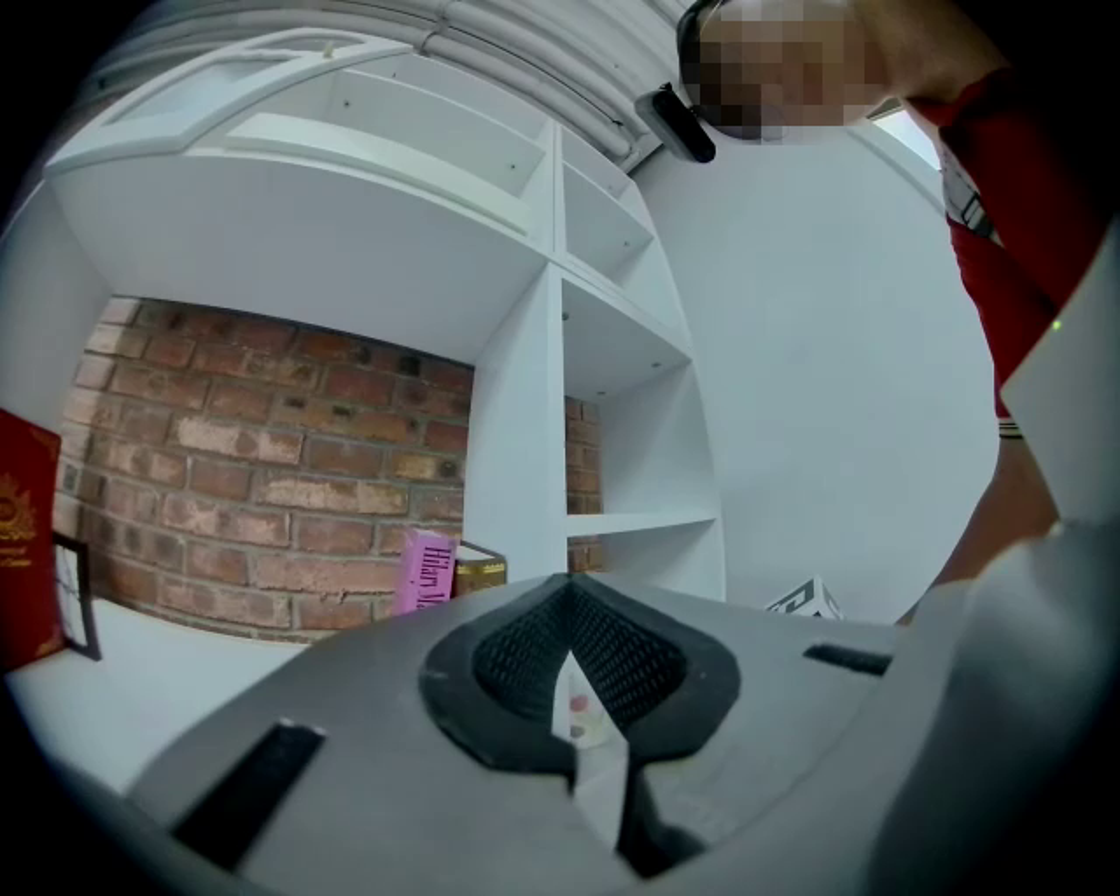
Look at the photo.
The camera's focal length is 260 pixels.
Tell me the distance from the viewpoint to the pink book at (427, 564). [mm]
The pink book at (427, 564) sits about 169 millimetres away.

